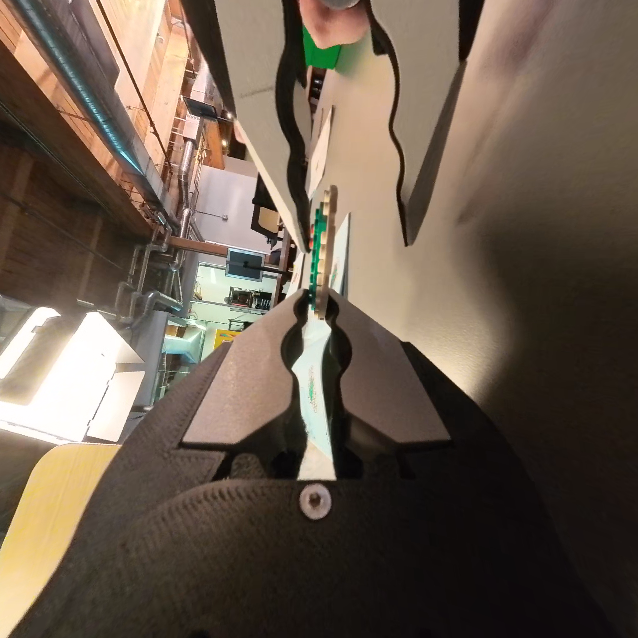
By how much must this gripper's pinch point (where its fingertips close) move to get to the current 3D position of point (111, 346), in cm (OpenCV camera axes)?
(-49.7, 8.2, 48.9)

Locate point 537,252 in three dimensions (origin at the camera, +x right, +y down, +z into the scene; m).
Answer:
(0.067, -0.020, 0.082)

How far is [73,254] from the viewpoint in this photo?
11.427 ft

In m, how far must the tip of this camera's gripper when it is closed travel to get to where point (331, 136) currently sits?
0.46

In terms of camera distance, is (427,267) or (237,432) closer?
(237,432)

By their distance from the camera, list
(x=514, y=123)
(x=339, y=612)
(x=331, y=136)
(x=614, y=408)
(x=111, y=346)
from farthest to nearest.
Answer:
(x=111, y=346), (x=331, y=136), (x=514, y=123), (x=614, y=408), (x=339, y=612)

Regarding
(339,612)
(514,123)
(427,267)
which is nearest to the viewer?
(339,612)

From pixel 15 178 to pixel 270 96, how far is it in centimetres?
381.5

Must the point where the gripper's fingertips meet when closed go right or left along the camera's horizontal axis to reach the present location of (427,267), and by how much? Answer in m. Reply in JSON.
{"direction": "right", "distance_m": 0.055}

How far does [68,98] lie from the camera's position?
2772mm

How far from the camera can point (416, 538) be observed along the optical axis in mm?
46

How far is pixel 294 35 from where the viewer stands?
0.315 feet

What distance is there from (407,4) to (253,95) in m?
0.06

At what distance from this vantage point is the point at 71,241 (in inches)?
135.68

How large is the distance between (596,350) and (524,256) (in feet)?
0.12

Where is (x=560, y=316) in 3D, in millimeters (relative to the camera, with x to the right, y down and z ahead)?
(66, -1, 73)

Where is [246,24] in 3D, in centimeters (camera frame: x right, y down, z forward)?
(-2.5, -10.1, 9.2)

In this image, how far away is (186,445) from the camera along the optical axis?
6.3 cm

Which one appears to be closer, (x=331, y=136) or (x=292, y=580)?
(x=292, y=580)

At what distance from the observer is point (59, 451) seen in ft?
1.36

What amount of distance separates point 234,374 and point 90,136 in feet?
15.58

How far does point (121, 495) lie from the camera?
5.4 cm

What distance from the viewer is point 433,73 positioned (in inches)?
3.46

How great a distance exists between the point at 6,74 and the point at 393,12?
3495 mm

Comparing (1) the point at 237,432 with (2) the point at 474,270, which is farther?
(2) the point at 474,270

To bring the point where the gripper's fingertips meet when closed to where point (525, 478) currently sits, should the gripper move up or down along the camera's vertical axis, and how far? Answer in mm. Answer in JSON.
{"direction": "down", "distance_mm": 49}

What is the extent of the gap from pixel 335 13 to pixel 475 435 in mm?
186
